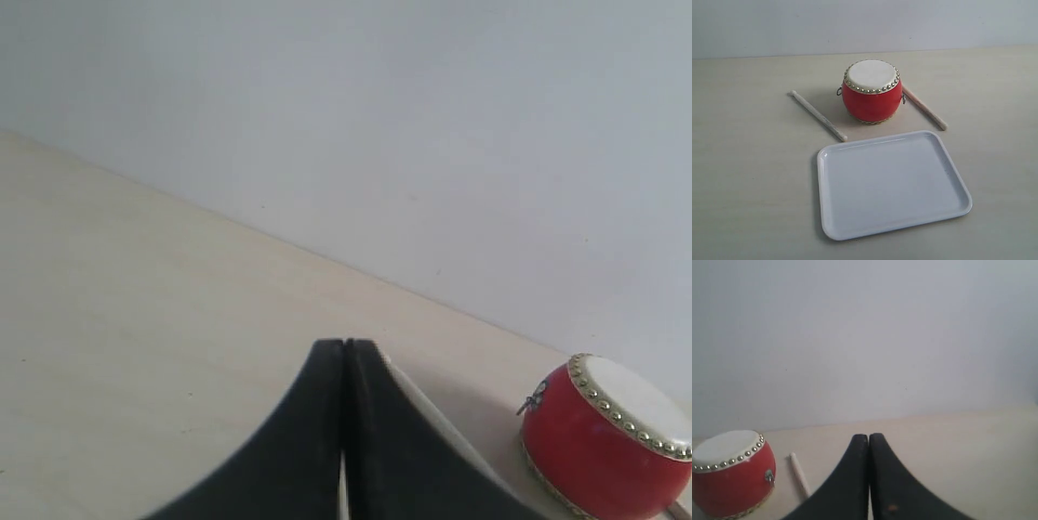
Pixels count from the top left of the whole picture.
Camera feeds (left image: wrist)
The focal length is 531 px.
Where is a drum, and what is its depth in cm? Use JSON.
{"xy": [605, 450], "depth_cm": 44.1}
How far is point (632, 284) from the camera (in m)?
0.73
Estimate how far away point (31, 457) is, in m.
0.31
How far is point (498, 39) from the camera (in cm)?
60.0
